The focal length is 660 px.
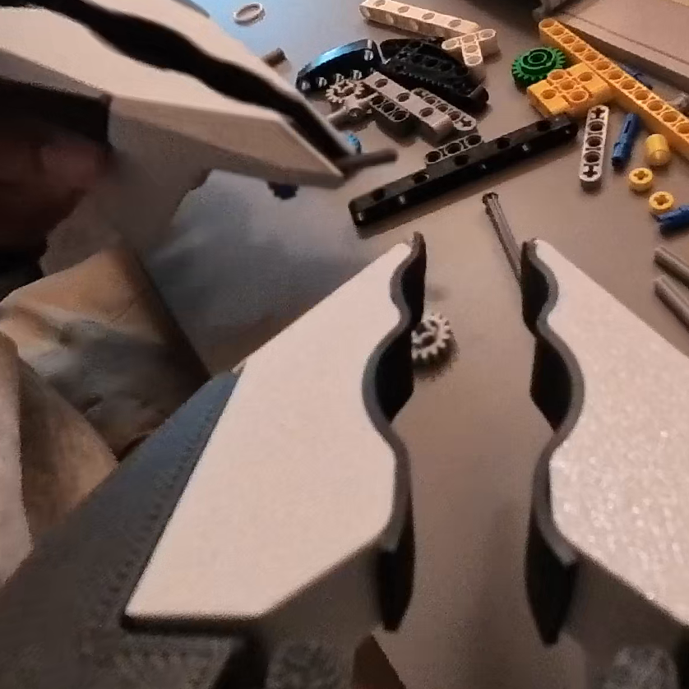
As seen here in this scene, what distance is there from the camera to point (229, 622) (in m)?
0.069

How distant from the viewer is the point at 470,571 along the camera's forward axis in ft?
0.522

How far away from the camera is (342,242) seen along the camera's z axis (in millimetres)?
237

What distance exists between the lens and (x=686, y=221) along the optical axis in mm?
185

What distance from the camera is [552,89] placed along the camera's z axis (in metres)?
0.232
